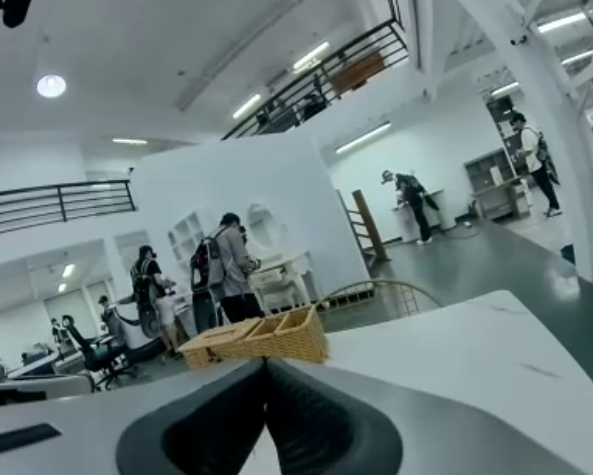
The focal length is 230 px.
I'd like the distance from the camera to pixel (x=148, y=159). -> 12.8 ft
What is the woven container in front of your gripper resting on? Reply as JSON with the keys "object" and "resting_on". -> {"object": "woven container", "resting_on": "white tabletop"}
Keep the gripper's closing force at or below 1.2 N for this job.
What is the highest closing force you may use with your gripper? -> The highest closing force I may use is 1.2 N.
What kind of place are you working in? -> I'm in a large, white-walled indoor workspace with furniture set around it and people working.
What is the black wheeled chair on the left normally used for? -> Sitting at a desk
